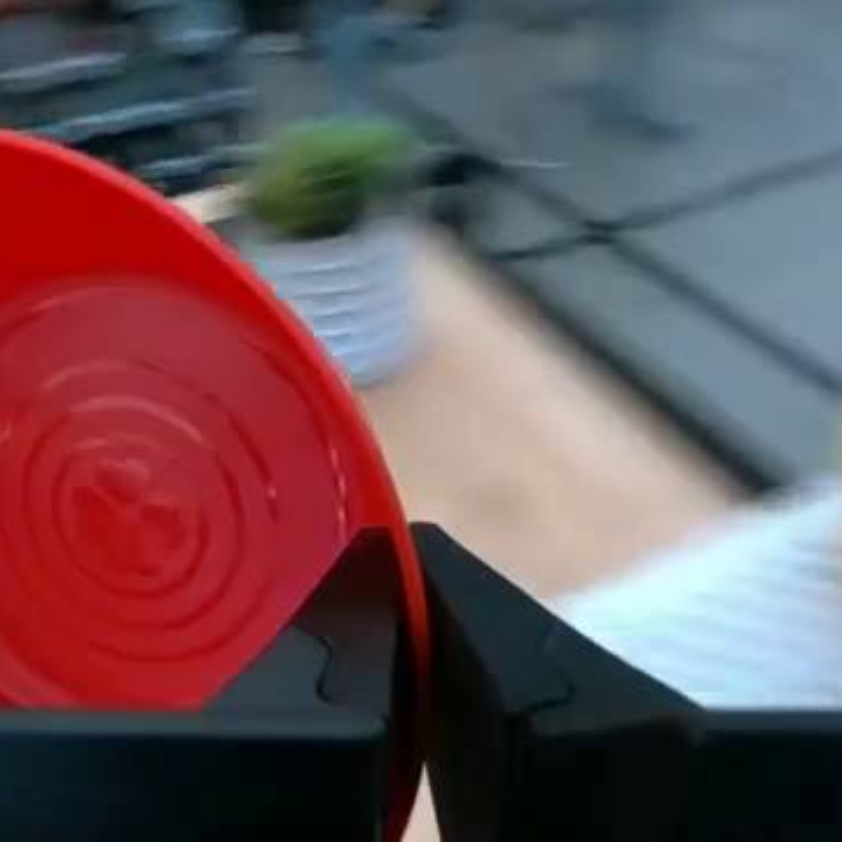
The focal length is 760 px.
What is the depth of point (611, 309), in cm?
202.7
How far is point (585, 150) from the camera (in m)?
2.770
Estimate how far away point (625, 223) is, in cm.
234.9
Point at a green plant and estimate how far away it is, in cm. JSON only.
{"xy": [330, 164], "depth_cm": 49.0}
